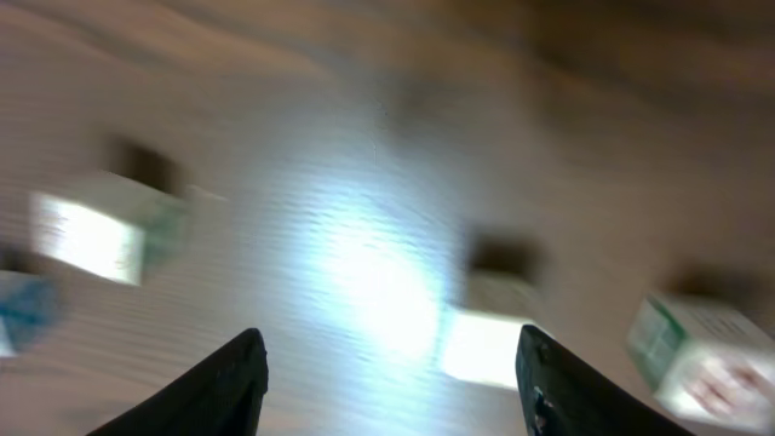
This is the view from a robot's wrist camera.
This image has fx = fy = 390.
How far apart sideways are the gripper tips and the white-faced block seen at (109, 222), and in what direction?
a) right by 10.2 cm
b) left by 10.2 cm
b
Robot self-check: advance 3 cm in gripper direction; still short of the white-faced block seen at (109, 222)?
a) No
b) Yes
b
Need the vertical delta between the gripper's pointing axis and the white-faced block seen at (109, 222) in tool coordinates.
Up by 0.9 cm.
